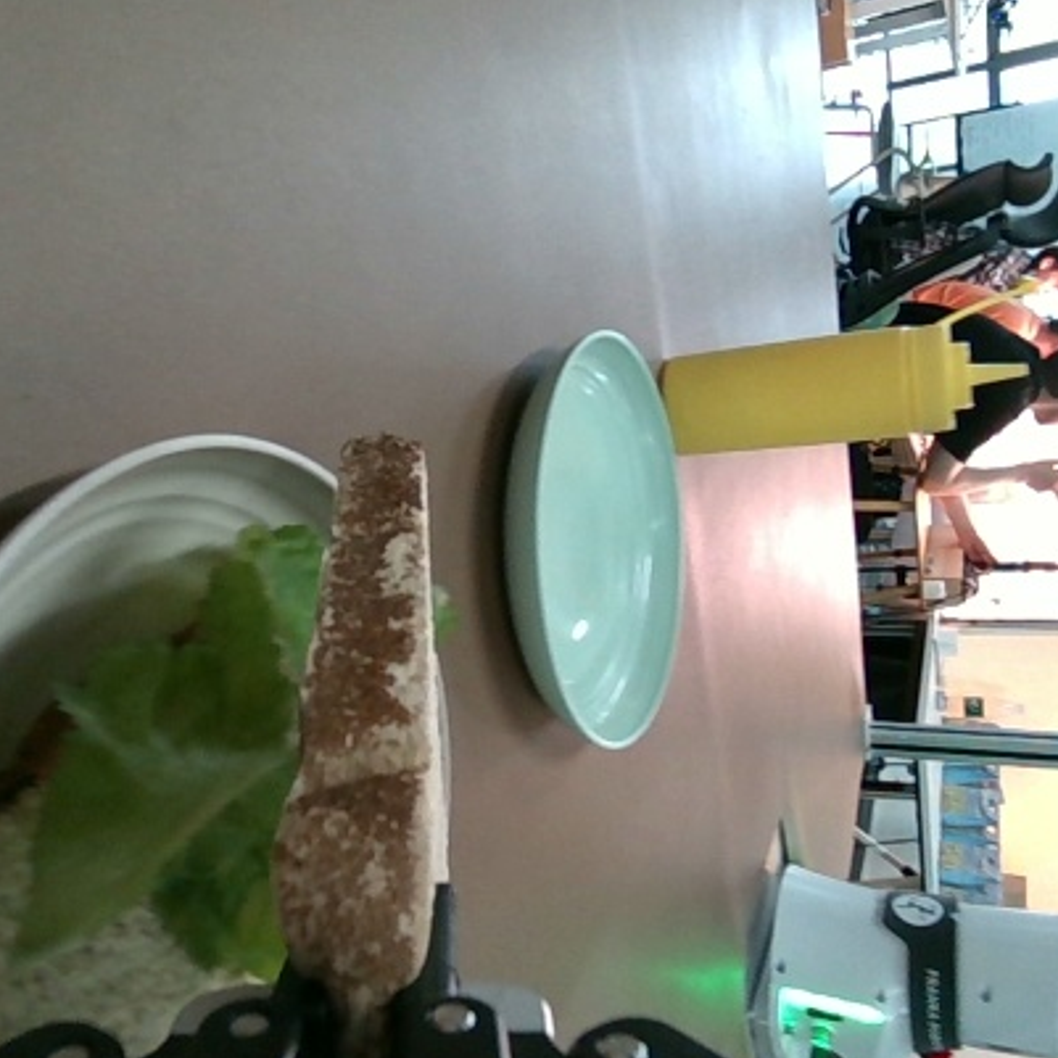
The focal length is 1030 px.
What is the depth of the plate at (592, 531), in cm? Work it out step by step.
Actual span ≈ 19.6 cm
Edges: (593, 336), (593, 740)
Apparent span = 740 − 336 = 404 px
Distance = focal length × actual span ÷ apparent span = 1030 × 19.6 ÷ 404 = 50.0 cm
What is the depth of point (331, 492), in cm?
29.5
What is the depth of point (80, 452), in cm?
24.8
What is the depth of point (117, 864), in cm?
19.5
